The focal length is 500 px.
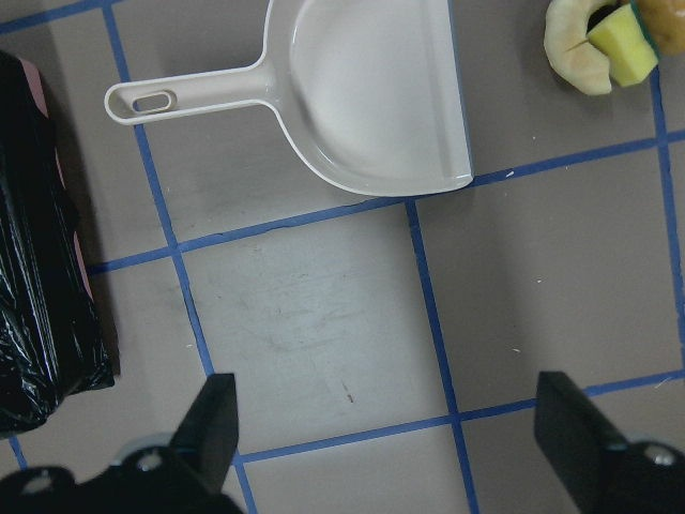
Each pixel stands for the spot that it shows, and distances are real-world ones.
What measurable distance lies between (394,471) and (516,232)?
28.1cm

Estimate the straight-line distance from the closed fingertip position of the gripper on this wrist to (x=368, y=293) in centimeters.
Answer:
33.8

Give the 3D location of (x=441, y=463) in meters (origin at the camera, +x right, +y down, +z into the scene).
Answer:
(0.095, 0.220, 0.529)

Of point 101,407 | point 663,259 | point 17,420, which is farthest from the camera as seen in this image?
point 101,407

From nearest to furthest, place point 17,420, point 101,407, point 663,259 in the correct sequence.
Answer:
point 17,420 → point 663,259 → point 101,407

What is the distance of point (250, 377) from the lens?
1.701 ft

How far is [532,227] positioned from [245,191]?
27.8 centimetres

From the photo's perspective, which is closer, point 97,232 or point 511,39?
point 511,39

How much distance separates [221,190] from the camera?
0.484 m

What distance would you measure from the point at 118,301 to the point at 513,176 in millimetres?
410

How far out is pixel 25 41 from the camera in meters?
0.465

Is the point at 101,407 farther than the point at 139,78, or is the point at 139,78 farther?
the point at 101,407

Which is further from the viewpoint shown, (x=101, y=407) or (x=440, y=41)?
(x=101, y=407)

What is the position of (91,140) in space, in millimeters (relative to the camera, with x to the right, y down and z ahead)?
(-249, -110, 480)

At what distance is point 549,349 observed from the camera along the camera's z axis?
1.646ft

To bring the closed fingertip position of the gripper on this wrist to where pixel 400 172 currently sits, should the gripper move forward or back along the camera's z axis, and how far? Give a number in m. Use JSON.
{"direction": "forward", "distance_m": 0.313}

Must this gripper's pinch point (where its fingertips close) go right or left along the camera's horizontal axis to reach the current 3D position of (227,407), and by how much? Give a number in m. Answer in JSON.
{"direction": "left", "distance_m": 0.044}

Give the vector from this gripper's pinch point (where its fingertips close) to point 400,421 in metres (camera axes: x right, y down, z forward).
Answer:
(0.040, 0.134, 0.362)

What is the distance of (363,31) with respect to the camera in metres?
0.450

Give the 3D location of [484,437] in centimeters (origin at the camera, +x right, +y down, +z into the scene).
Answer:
(13.8, 19.0, 52.2)

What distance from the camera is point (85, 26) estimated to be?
1.511 ft

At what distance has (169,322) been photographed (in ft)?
1.676

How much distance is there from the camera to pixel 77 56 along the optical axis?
0.466 m

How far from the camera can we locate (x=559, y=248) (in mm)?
483

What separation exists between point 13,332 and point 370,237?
0.318 metres

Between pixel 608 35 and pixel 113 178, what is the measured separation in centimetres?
46.0

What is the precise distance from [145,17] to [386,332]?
37.4 centimetres
